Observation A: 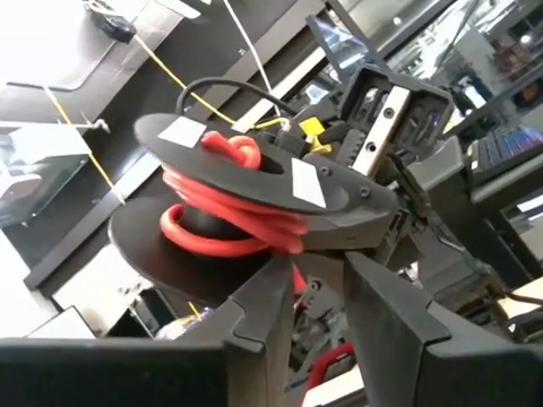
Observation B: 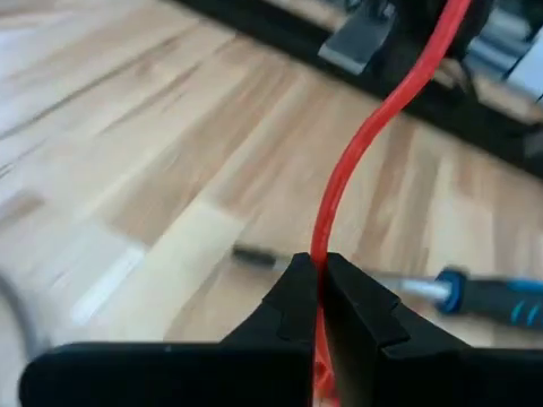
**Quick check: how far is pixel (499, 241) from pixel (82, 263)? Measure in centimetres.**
31 centimetres

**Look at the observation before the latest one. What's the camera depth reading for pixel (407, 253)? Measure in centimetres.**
30 centimetres

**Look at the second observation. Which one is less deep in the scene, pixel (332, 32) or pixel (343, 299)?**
pixel (343, 299)

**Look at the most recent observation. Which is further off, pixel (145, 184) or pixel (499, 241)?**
pixel (499, 241)

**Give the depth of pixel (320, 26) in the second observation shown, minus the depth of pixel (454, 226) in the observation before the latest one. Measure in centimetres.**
-42 centimetres

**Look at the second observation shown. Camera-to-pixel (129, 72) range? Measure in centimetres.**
32 centimetres

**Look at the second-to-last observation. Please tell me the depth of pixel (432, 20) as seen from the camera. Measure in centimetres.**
311 centimetres

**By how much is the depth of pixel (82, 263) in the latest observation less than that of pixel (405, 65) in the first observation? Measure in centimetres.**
302 centimetres

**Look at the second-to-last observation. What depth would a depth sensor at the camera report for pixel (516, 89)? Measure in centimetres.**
303 centimetres

